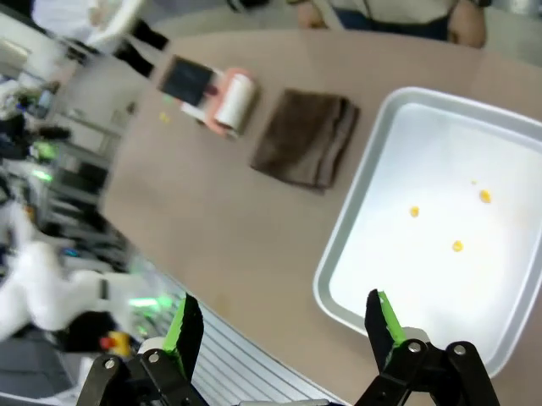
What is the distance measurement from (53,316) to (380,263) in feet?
2.35

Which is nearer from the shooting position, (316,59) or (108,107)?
(316,59)

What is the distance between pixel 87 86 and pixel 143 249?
13.314ft

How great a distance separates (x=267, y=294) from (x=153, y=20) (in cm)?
369.6

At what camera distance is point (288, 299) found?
0.48 metres

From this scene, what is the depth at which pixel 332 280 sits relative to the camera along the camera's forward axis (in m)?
0.44

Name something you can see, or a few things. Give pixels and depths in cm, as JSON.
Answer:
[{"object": "table", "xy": [221, 221], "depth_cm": 58.7}]

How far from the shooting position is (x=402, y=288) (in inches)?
15.16

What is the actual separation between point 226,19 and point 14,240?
2445mm

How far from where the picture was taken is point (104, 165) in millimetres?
2160

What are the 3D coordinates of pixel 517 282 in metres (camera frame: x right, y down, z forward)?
(0.315, 0.094, 0.298)

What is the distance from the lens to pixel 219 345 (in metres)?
0.71

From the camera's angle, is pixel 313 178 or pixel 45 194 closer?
pixel 313 178

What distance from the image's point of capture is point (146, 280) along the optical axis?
34.27 inches

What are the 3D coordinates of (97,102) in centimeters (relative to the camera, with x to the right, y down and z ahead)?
(-209.4, -128.9, 318.5)

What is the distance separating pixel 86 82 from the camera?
142.92 inches

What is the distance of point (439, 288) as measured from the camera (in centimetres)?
35.7

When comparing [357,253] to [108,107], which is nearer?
[357,253]
